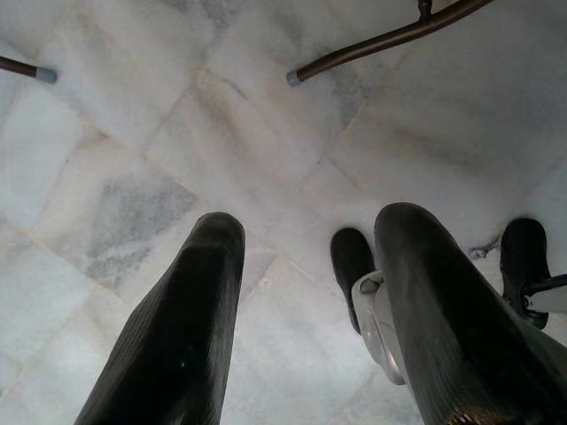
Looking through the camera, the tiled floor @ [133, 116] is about 67 cm away.
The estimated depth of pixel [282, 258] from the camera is 66 cm.
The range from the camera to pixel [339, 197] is 65 cm.
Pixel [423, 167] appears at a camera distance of 63 cm.
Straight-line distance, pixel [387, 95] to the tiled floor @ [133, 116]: 47 cm.
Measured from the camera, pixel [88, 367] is 69 cm away.
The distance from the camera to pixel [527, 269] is 61 cm.
